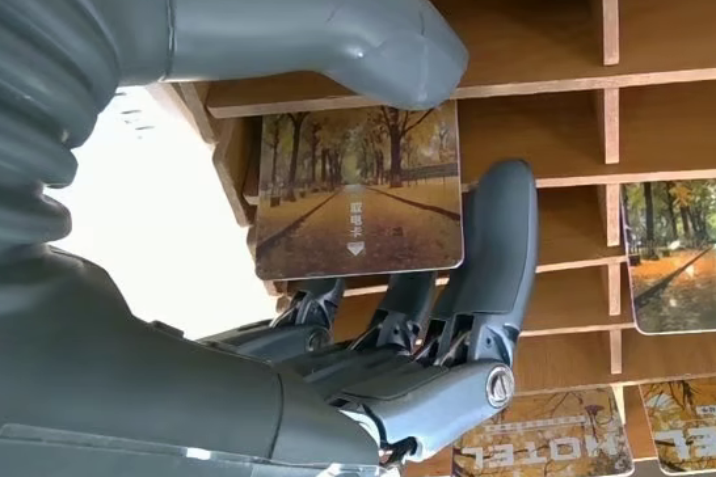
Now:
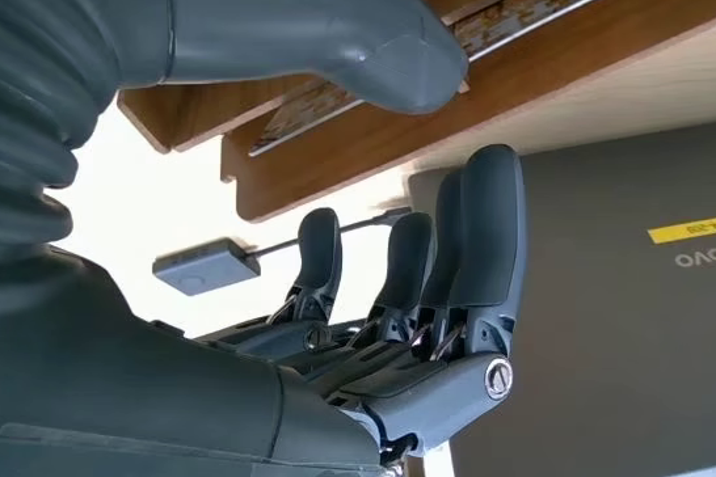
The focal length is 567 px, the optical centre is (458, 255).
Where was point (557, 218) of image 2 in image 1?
out of view
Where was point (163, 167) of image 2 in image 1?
hidden
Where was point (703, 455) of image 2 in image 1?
out of view
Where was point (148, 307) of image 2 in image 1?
hidden
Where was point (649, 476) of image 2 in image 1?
out of view
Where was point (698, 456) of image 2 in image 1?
out of view
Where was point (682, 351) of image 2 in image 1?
out of view
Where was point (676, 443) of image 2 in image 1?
out of view
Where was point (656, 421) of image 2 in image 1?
out of view
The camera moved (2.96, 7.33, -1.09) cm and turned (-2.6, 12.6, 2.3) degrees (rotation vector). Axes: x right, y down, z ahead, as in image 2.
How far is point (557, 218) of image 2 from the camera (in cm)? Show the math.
In image 1: out of view, so can't triangulate
Depth by eye ≈ 36.1 cm
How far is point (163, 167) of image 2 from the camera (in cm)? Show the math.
In image 1: hidden, so can't triangulate
Depth by eye ≈ 37.4 cm
